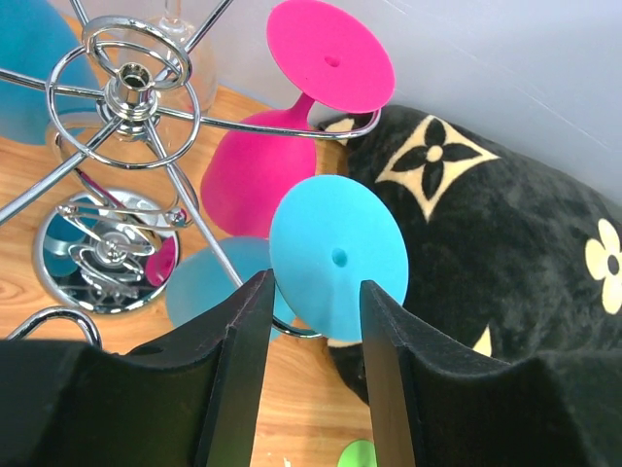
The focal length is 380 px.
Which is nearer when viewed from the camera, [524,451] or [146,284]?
[524,451]

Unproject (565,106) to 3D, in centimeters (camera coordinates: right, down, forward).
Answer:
(33.3, -17.5, 50.3)

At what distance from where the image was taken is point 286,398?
482 millimetres

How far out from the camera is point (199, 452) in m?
0.069

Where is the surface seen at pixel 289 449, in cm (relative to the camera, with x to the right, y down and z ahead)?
(-3.5, 26.3, 46.9)

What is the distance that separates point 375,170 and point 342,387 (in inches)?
11.88

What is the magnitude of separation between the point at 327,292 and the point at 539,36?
1.408 feet

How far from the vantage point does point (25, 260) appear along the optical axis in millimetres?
387

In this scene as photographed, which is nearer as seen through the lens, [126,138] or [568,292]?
[126,138]

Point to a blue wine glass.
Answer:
(340,233)

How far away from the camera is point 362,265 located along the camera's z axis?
162mm

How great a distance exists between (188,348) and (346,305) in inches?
3.36

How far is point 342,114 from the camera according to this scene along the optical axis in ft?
1.883

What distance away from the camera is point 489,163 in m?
0.469

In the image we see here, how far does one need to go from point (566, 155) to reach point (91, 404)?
28.27 inches

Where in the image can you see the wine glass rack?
[131,80]

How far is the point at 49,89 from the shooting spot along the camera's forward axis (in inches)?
5.47

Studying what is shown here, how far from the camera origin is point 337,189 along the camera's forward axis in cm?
16.8
